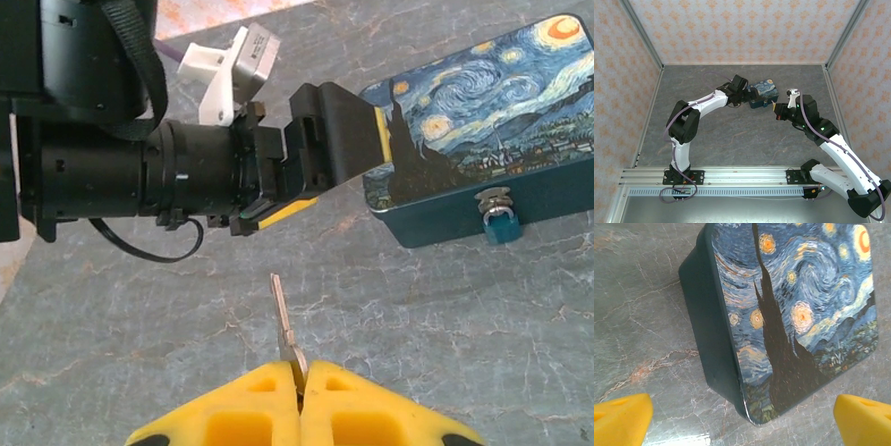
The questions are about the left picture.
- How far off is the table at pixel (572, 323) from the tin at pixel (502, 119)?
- 14.7 centimetres.
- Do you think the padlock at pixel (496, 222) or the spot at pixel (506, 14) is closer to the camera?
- The padlock at pixel (496, 222).
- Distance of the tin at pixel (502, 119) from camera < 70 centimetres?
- Yes.
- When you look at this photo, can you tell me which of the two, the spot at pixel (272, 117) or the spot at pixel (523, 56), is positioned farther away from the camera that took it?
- The spot at pixel (272, 117).
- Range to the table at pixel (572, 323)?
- 29.5 centimetres.
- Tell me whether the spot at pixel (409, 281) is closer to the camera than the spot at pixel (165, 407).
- Yes.
